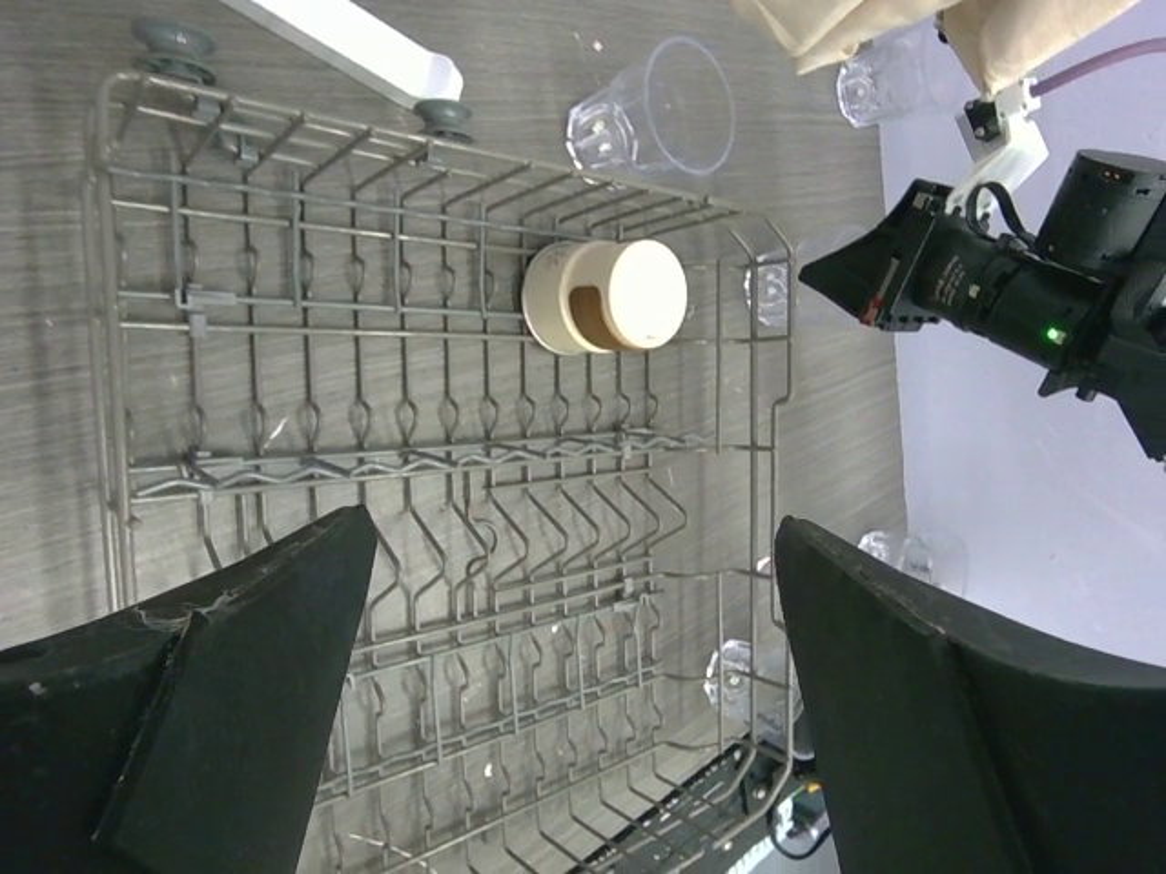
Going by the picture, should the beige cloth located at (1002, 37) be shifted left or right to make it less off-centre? left
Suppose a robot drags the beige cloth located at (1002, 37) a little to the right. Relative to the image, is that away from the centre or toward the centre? away from the centre
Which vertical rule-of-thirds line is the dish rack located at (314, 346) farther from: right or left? right
